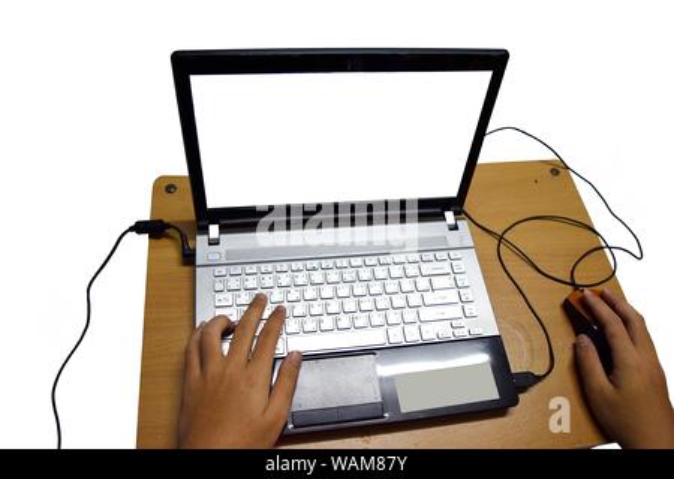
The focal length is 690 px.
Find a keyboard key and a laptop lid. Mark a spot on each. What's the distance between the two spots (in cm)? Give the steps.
Keyboard key: pixel (336, 340), depth ~ 72.2 cm
Laptop lid: pixel (333, 129), depth ~ 70.1 cm
Gap across the image ~ 21.8 cm
Depth gap = 72.2 - 70.1 = 2.1 cm
Total distance = sqrt(gap across the image**2 + depth gap**2) = sqrt(21.8**2 + 2.1**2) = 21.9 cm
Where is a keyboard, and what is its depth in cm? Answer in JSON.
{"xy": [355, 301], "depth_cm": 74.5}
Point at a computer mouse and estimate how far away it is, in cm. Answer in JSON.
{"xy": [587, 325], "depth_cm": 75.1}
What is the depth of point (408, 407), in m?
0.698
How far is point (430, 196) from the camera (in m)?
0.777
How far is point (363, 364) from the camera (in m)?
0.715
